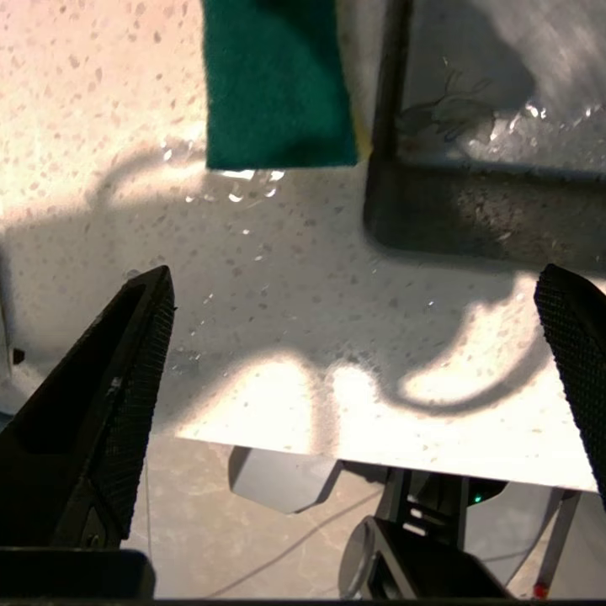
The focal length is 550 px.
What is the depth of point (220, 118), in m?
0.201
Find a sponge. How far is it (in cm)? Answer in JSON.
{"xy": [281, 127], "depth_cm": 19.6}
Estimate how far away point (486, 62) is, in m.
0.191
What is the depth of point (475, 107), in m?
0.196
